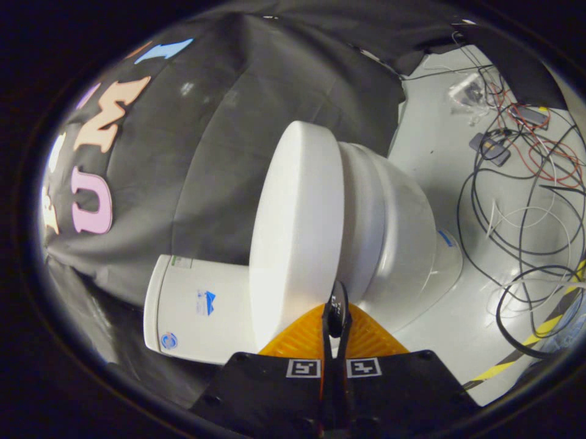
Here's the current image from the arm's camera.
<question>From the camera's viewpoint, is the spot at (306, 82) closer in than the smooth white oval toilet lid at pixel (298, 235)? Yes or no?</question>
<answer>No</answer>
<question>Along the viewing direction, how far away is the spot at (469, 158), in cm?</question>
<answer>35 centimetres</answer>
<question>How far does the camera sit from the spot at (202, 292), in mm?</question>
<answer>440 millimetres</answer>
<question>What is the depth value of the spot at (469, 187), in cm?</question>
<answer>35 centimetres</answer>
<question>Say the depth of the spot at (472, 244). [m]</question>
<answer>0.32 metres</answer>
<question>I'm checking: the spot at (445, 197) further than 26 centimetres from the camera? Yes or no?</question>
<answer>Yes</answer>
